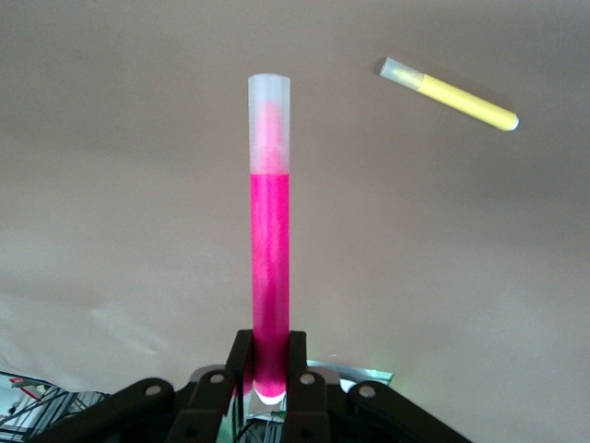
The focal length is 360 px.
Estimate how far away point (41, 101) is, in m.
0.370
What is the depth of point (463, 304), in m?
0.480
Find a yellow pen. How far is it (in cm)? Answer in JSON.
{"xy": [452, 96], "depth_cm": 31.0}
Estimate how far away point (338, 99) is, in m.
0.331
